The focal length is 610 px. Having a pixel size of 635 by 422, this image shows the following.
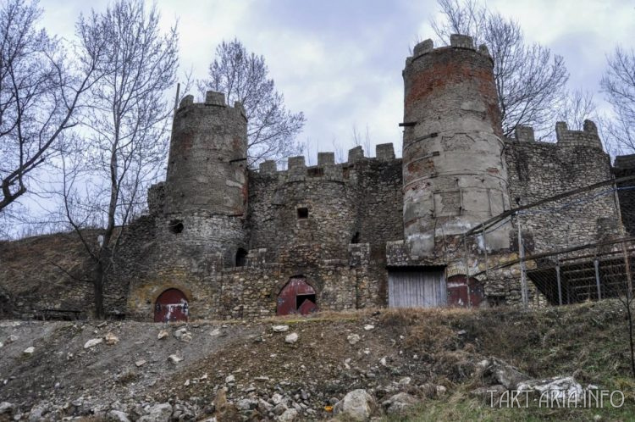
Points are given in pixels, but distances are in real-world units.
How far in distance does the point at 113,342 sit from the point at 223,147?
10.4 m

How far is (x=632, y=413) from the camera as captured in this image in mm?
7461

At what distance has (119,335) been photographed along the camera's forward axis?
12.2 metres

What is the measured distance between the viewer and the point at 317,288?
55.2 feet

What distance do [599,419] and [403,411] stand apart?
8.07 feet

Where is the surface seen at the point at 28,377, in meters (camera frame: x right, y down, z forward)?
(-5.30, 3.05, 11.17)

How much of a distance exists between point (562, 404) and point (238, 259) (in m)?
14.3

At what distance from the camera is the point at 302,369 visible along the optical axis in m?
9.93

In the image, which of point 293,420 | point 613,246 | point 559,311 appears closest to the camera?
point 293,420

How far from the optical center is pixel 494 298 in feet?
50.5

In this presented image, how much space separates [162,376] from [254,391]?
195cm

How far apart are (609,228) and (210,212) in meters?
13.5

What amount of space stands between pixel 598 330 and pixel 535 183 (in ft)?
41.3

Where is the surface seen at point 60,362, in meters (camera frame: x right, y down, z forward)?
(-4.84, 2.85, 11.48)

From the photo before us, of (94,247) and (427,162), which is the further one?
(94,247)

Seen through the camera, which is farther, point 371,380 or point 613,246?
point 613,246

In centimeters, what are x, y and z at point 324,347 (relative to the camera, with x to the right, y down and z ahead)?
(13, 238, 1066)

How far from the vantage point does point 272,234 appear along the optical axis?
21281mm

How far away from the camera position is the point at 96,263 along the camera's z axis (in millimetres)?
18297

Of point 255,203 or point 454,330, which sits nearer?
point 454,330

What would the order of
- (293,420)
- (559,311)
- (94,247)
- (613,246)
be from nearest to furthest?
(293,420)
(559,311)
(613,246)
(94,247)

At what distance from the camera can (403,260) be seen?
1650 cm

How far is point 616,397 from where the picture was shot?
7.89m
